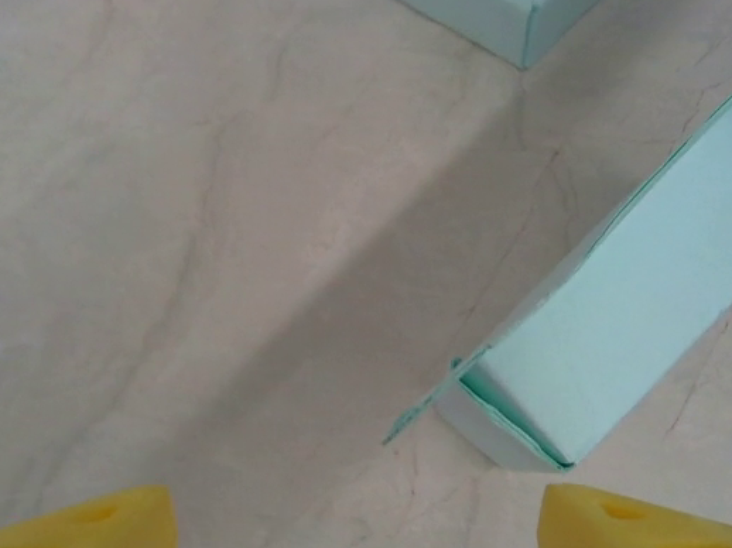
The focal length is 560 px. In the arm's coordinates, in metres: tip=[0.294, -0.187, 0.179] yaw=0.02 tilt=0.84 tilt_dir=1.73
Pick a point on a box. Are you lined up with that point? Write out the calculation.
Box: pixel (643, 288)
Going straight down, the gripper lands at: (411, 520)
Offset right in the image ≈ 0.074 m
Offset up in the image ≈ 0.059 m
Image right, in the arm's axes = (cos(yaw), sin(yaw)) = (cos(0.02), sin(0.02)) = (1.000, 0.020)
Image up, in the arm's axes = (-sin(yaw), cos(yaw)) = (-0.020, 1.000)
Move = offset right · image right + offset up · image up = 0.074 · (1.000, 0.020) + 0.059 · (-0.020, 1.000) = (0.073, 0.060) m
Target = tip + move = (0.294, -0.187) + (0.073, 0.060) = (0.367, -0.127) m
Length of the move = √(0.073² + 0.060²) = 0.094 m
Lined up (within 0.02 m)? 0.094 ≥ 0.02, so no
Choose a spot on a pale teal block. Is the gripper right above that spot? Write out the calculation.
Pale teal block: pixel (515, 10)
Going straight down, the gripper lands at: (411, 520)
Offset right in the image ≈ 0.067 m
Offset up in the image ≈ 0.234 m
Image right, in the arm's axes = (cos(yaw), sin(yaw)) = (cos(0.02), sin(0.02)) = (1.000, 0.020)
Image up, in the arm's axes = (-sin(yaw), cos(yaw)) = (-0.020, 1.000)
Move = offset right · image right + offset up · image up = 0.067 · (1.000, 0.020) + 0.234 · (-0.020, 1.000) = (0.062, 0.235) m
Target = tip + move = (0.294, -0.187) + (0.062, 0.235) = (0.356, 0.048) m
Length of the move = √(0.062² + 0.235²) = 0.243 m
Lined up (within 0.02 m)? 0.243 ≥ 0.02, so no
